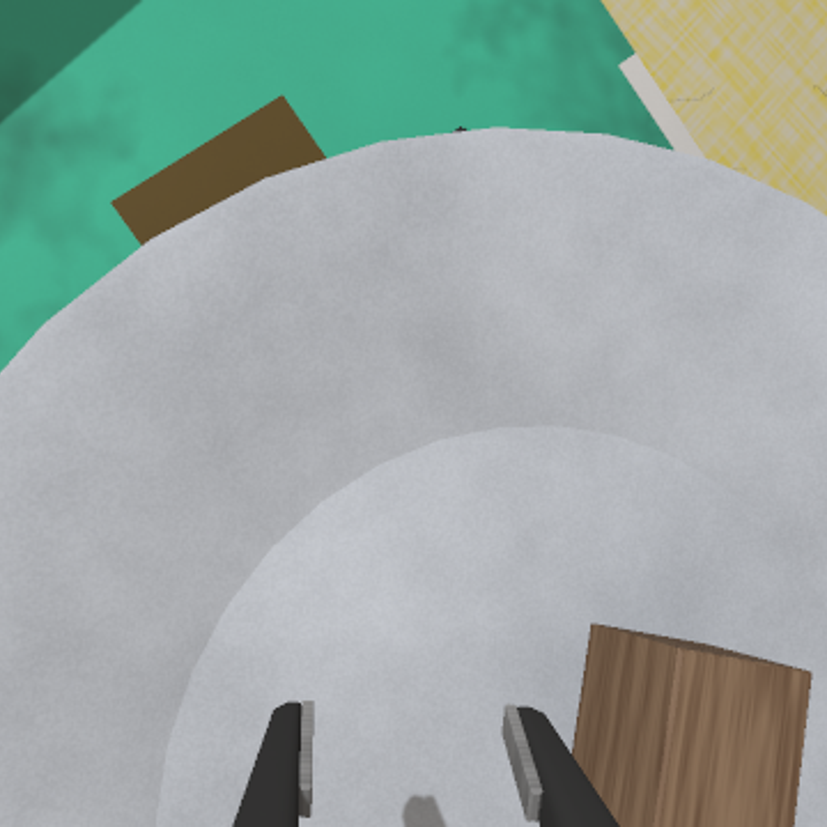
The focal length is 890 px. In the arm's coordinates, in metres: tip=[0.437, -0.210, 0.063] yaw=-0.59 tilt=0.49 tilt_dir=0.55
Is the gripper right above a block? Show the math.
Block: at (690, 731)
Going straight down, the gripper lands at: (323, 649)
Gap right in the picture ≈ 0.057 m
Gap up in the picture ≈ -0.010 m
Picture right, in the arm's axes = (cos(yaw), sin(yaw)) = (cos(-0.59), sin(-0.59)) = (0.831, -0.556)
Picture up, in the arm's axes = (-sin(yaw), cos(yaw)) = (0.556, 0.831)
Move = gap right × picture right + gap up × picture up = 0.057 × (0.831, -0.556) + (-0.010) × (0.556, 0.831) = (0.042, -0.040) m
Target = tip + move = (0.437, -0.210) + (0.042, -0.040) = (0.479, -0.250) m
Distance to move = √(0.042² + (-0.040)²) = 0.058 m
Lined up (within 0.02 m)? 0.058 ≥ 0.02, so no
